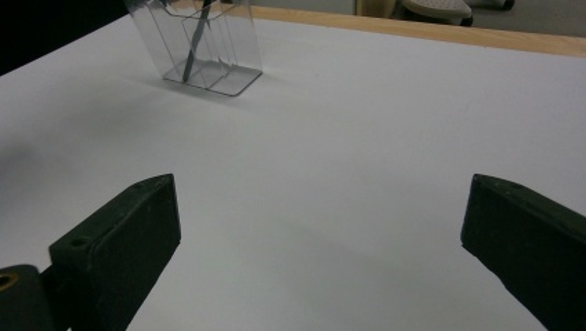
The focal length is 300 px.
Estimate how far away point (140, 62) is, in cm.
42.7
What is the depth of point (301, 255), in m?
0.198
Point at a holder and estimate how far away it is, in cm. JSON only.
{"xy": [223, 42], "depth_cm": 29.5}
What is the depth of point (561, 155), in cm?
22.8
